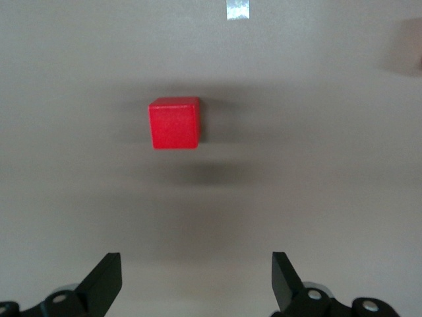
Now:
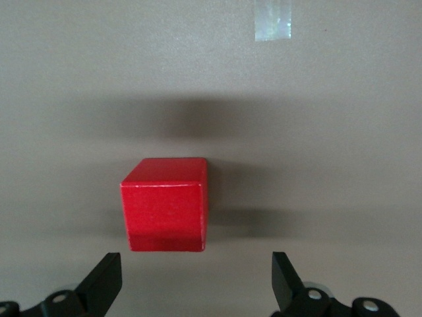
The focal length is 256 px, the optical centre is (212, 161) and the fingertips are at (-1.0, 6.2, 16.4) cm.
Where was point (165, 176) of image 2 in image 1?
[173, 103]
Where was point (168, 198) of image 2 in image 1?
[175, 114]
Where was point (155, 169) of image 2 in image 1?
[167, 101]
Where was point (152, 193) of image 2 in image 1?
[166, 112]
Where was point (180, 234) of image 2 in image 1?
[183, 136]
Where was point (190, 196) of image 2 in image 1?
[188, 113]
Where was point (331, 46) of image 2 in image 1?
[275, 23]
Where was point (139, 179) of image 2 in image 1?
[159, 104]
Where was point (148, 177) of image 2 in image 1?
[164, 103]
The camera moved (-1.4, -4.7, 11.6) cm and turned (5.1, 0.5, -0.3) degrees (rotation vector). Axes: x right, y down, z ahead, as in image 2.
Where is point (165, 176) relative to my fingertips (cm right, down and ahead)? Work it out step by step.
Match in image 1: (173, 103)
Lens distortion: small
With the camera's turn undone = (173, 103) rotated by (-5.1, -0.5, 0.3) degrees = (172, 126)
Disparity in y = 126 - 176 = -50 px
Pixels from centre = 126 - 161 = -35 px
Depth = (focal length * move down - pixels from centre * move ahead) / disparity = (256 * (-4.7) - (-35) * 11.6) / (-50) = (-1203.2 - (-406)) / (-50) = -797.2 / (-50) = 15.9 cm
Right of the camera = (x - centre x) * depth / focal length = (165 - 212) * 15.9 / 256 = -2.9 cm
Down from the camera = (y - centre y) * depth / focal length = (176 - 161) * 15.9 / 256 = 0.9 cm
From the fingertips = (right, down, depth) - fingertips = (-2.9, 0.9, 15.9) - (-1.0, 6.2, 16.4) = (-1.9, -5.3, -0.5) cm
Between the fingers? no
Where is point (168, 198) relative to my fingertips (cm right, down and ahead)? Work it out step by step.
Match in image 1: (175, 114)
Lens distortion: small
With the camera's turn undone = (175, 114) rotated by (-5.1, -0.5, 0.3) degrees = (173, 137)
Disparity in y = 137 - 198 = -61 px
Pixels from centre = 137 - 161 = -24 px
Depth = (focal length * move down - pixels from centre * move ahead) / disparity = (256 * (-4.7) - (-24) * 11.6) / (-61) = (-1203.2 - (-278.4)) / (-61) = -924.8 / (-61) = 15.2 cm
Right of the camera = (x - centre x) * depth / focal length = (168 - 212) * 15.2 / 256 = -2.6 cm
Down from the camera = (y - centre y) * depth / focal length = (198 - 161) * 15.2 / 256 = 2.2 cm
From the fingertips = (right, down, depth) - fingertips = (-2.6, 2.2, 15.2) - (-1.0, 6.2, 16.4) = (-1.6, -4.0, -1.2) cm
Between the fingers? no
